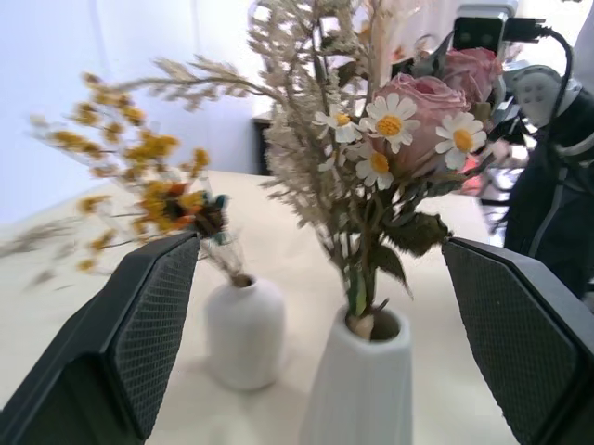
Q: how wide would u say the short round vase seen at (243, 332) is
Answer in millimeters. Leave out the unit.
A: 64
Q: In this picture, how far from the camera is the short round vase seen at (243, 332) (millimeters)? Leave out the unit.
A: 297
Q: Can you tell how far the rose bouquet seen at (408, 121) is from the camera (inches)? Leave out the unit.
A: 6.2
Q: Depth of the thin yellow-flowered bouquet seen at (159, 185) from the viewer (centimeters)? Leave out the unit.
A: 24.0
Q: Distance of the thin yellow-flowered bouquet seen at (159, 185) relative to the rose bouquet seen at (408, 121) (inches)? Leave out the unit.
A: 6.4
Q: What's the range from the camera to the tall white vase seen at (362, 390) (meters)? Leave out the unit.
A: 0.199
